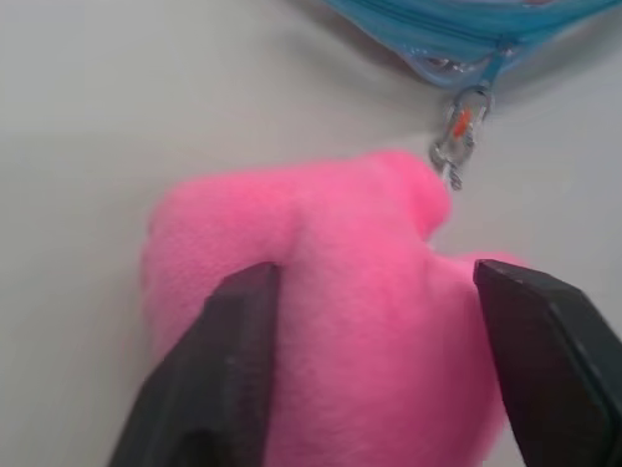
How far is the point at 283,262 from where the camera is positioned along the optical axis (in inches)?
3.70

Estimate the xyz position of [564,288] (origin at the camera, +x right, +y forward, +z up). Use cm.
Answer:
(4.0, 7.5, -0.9)

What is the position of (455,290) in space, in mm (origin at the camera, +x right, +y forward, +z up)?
(28, 94, -11)

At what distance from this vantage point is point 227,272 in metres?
0.094

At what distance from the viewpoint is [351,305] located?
0.086 meters

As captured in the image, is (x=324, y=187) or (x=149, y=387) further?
(x=324, y=187)

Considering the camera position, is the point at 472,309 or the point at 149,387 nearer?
the point at 149,387

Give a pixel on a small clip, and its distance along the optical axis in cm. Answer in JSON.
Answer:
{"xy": [457, 148], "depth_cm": 16.2}

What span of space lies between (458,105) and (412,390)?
0.114 metres

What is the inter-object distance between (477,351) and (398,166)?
43 mm

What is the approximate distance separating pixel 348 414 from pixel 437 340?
0.070ft

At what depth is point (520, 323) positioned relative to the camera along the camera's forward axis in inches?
2.97

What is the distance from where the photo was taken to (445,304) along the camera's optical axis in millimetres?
92

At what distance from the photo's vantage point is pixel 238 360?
0.217 feet

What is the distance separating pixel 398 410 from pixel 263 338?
27mm

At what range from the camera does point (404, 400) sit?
0.083m

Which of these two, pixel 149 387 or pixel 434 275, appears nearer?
pixel 149 387

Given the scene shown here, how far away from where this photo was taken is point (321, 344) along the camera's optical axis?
3.32 inches
